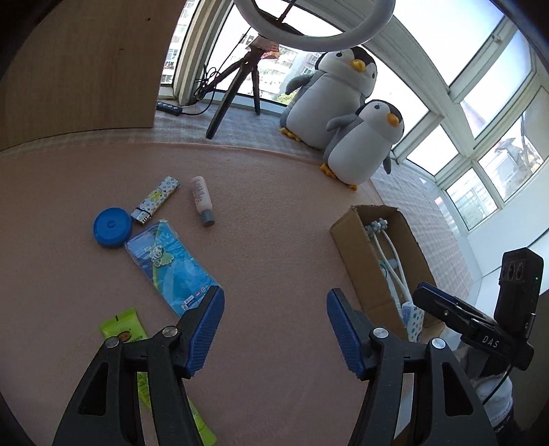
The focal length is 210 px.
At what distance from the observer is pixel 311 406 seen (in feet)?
0.608

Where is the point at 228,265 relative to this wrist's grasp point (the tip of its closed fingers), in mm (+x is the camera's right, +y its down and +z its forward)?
(-55, 2, 112)

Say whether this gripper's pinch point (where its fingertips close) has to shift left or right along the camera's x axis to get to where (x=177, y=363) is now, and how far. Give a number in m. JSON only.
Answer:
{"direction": "left", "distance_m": 0.035}

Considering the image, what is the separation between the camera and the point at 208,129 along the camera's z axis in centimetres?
34.2

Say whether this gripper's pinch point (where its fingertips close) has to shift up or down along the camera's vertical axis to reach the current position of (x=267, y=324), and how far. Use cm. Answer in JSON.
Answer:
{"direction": "down", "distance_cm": 6.8}

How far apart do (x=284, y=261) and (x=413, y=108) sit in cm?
83.8

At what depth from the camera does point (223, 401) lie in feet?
0.516

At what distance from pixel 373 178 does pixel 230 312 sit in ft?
1.836

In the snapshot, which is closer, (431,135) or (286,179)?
(286,179)

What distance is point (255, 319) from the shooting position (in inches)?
8.72

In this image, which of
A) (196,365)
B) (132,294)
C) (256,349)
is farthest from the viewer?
(256,349)

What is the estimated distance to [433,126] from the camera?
25.05 inches

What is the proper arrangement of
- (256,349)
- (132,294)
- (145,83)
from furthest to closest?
(145,83) > (256,349) > (132,294)

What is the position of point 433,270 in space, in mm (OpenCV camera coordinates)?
(461, 105, 484)

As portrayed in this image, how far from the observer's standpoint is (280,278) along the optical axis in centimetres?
26.3

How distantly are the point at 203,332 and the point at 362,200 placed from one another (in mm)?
463

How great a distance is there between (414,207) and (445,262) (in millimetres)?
234

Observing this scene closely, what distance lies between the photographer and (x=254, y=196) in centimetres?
31.8

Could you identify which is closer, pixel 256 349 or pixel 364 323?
pixel 364 323

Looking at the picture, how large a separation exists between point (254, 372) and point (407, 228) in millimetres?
380

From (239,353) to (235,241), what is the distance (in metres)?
0.135

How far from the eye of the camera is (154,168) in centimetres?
26.4

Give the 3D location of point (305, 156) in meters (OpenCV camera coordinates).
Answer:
(0.068, -0.174, 0.452)

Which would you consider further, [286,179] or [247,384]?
[286,179]

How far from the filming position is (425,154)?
93.9 cm

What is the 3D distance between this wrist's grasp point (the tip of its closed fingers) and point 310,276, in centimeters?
16.4

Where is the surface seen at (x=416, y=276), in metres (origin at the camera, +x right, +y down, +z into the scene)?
(0.286, 0.086, 0.354)
